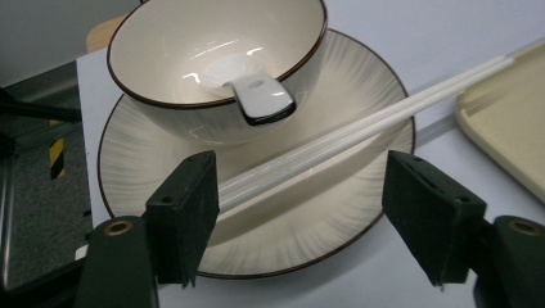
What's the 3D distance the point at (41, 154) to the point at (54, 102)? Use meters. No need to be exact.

Estimated: 0.23 meters.

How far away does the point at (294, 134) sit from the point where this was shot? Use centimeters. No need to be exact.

I'd say 18 centimeters.

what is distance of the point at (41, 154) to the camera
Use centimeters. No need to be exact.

I'd say 107 centimeters.

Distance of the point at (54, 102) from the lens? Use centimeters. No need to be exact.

It's 114 centimeters away.

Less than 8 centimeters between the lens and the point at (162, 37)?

No.

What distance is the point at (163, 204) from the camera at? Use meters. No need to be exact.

About 0.07 meters.

